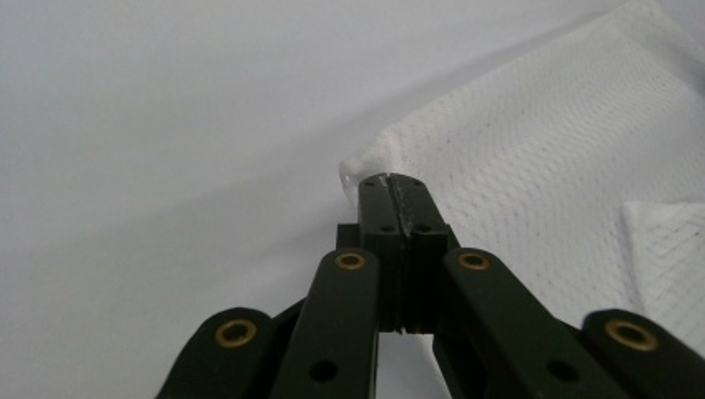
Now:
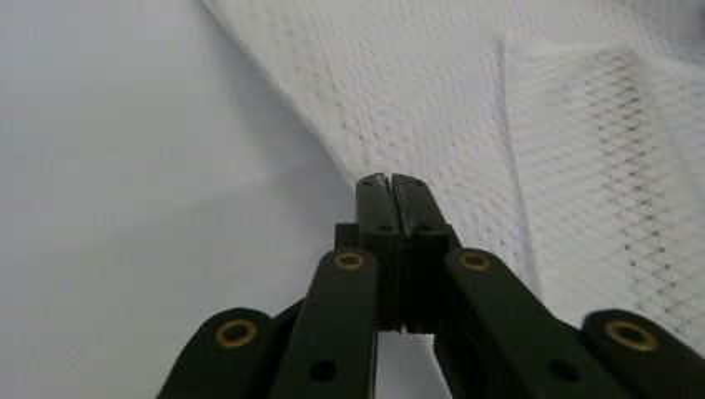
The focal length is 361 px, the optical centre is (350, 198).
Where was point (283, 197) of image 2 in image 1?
hidden
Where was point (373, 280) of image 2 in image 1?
on the gripper
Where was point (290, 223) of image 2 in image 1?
hidden
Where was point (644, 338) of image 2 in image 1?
on the gripper
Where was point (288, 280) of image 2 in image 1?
hidden
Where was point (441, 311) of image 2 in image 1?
on the gripper
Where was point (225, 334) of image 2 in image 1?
on the gripper
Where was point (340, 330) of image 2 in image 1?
on the gripper
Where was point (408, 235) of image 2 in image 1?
on the gripper
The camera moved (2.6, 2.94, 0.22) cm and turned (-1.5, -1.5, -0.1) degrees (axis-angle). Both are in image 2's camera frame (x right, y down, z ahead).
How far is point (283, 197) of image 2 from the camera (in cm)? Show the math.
Match in image 1: hidden, so can't triangulate
Estimated depth ~ 13.4 cm
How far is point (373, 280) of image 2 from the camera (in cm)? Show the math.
Match in image 1: it moves with the camera, so can't triangulate
Estimated depth ~ 6.8 cm
